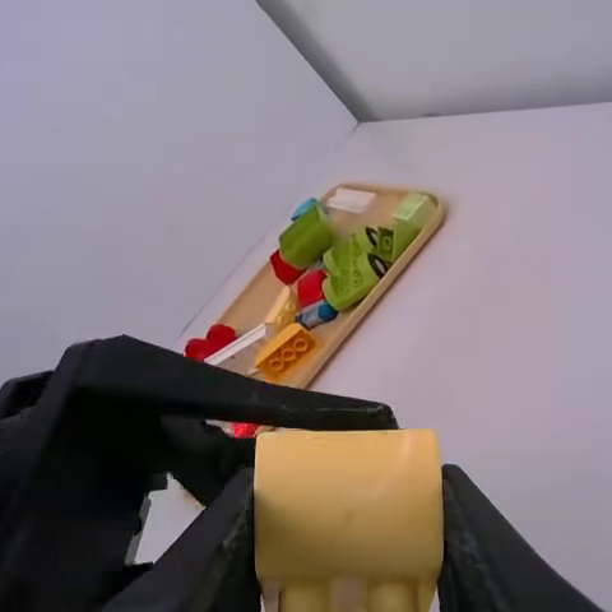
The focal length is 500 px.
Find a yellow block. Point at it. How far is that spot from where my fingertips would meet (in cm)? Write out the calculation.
Where the fingertips would meet: pixel (351, 495), depth: about 9.5 cm
Yellow block: pixel (347, 504), depth: about 8.1 cm
Ahead = object depth - fingertip depth = 8.1 - 9.5 = -1.4 cm
Right of the fingertips: about -0.1 cm
Down from the fingertips: about -0.4 cm
Total distance = sqrt(ahead^2 + right^2 + down^2) = sqrt((-1.4)^2 + (-0.1)^2 + (-0.4)^2) = 1.5 cm
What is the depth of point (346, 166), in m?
0.75
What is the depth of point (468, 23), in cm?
50.3
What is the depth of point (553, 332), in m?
0.32
